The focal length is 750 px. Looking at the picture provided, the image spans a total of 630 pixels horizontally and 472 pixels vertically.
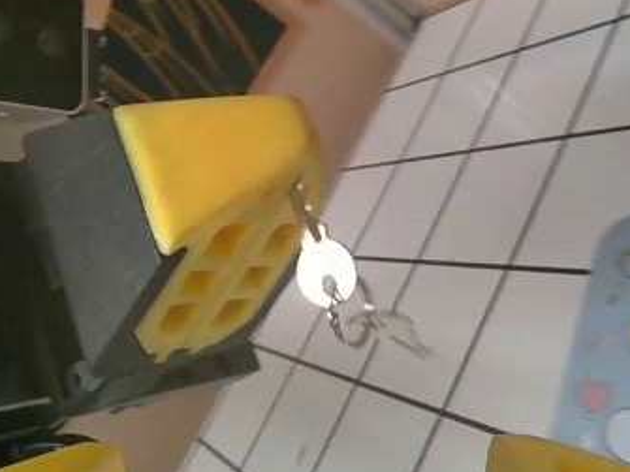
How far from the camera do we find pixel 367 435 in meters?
0.497

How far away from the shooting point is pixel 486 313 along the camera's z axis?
469 mm

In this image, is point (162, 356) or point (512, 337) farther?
point (512, 337)

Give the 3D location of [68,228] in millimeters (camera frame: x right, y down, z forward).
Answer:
(-54, -2, 162)

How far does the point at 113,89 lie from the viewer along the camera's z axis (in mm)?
746

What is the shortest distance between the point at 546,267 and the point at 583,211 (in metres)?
0.040

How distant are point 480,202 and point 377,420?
0.170m

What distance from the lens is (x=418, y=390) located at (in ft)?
1.576

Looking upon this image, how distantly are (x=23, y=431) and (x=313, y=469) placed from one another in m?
0.376

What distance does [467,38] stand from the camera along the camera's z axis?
0.700 meters

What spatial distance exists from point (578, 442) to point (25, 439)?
7.45 inches

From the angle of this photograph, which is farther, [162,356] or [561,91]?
[561,91]

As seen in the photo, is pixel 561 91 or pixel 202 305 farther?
pixel 561 91

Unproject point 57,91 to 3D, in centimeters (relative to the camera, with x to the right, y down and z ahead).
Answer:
(-7.5, -4.2, 21.1)

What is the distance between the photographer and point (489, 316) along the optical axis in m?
0.463

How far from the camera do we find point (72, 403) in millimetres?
170

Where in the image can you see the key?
[322,269]

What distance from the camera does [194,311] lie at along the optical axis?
0.550 feet
